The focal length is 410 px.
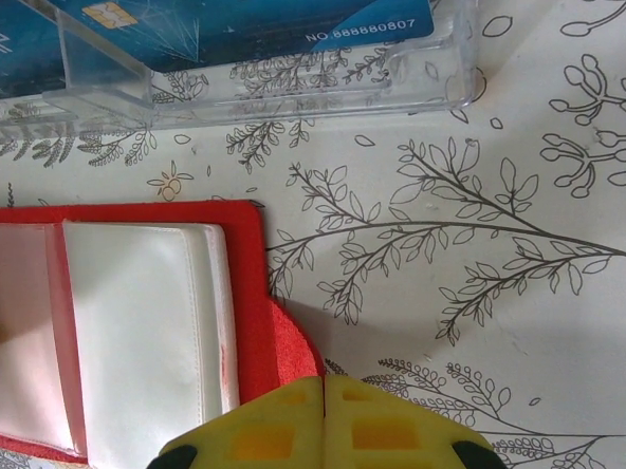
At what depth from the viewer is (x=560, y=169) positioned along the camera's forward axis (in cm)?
9.2

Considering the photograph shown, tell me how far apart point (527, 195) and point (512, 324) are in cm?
3.1

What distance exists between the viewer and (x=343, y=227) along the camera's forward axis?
0.376 ft

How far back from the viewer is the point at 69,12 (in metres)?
0.102

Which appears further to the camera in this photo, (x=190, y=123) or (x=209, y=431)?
(x=190, y=123)

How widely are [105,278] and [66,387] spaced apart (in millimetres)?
57

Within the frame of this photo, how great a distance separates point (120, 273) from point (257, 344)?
0.052m

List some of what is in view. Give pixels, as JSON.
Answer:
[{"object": "clear rack", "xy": [400, 93]}]

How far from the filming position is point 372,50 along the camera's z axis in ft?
0.344

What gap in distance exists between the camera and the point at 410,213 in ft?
0.350

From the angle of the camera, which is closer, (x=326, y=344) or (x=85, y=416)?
(x=326, y=344)

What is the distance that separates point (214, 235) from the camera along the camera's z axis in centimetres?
12.4

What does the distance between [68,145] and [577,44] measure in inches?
6.48

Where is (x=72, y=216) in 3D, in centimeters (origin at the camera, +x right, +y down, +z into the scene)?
(-9.1, -0.7, 15.5)

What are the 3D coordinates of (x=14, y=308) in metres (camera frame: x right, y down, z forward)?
(-0.122, 0.030, 0.168)

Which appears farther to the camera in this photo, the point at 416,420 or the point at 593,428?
the point at 593,428

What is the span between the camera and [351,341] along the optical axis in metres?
0.117

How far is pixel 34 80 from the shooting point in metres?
0.144
